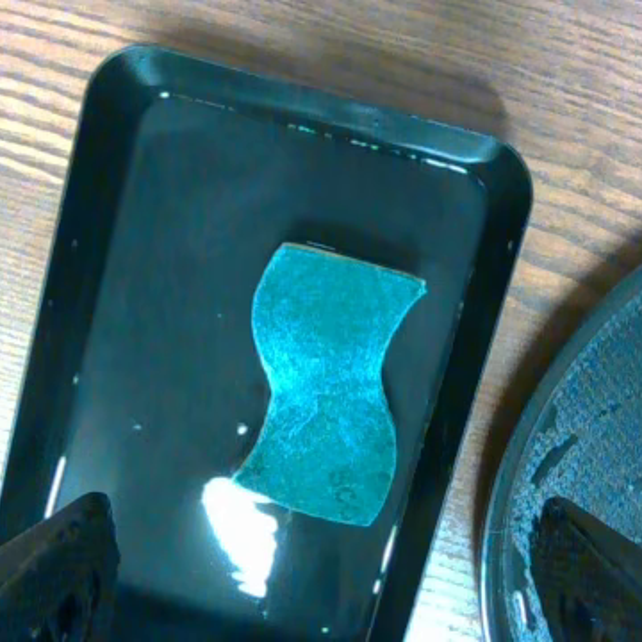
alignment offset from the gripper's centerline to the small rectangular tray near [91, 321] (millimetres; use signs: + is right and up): -113, -51
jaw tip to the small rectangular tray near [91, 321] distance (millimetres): 219
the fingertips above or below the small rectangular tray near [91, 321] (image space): below
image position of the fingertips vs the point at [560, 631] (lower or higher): higher
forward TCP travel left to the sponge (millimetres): 145
